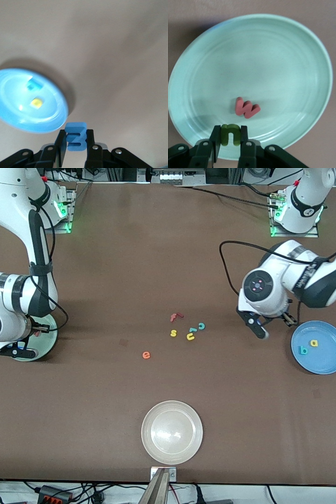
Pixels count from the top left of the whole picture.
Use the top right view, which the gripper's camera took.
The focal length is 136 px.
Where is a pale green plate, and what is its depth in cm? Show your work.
Location: (197, 62)
Edges: (170, 78), (332, 83)
Span in pixels = sqrt((332 - 170)**2 + (83 - 78)**2) = 162 px
Actual span ~ 18.8 cm
Depth = focal length * actual span / span in pixels = 136 * 18.8 / 162 = 15.8 cm
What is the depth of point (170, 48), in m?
0.15
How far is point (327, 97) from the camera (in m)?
0.18
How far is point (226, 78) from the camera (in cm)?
16.9
